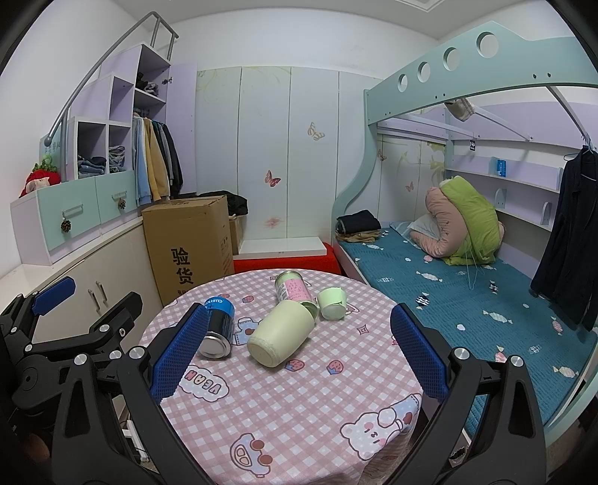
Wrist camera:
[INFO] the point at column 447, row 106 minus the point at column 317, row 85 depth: -0.8 metres.
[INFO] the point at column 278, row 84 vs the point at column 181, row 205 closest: The point at column 181, row 205.
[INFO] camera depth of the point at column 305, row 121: 1.7 metres.
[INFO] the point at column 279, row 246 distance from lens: 1.8 metres.
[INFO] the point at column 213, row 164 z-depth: 1.7 metres.
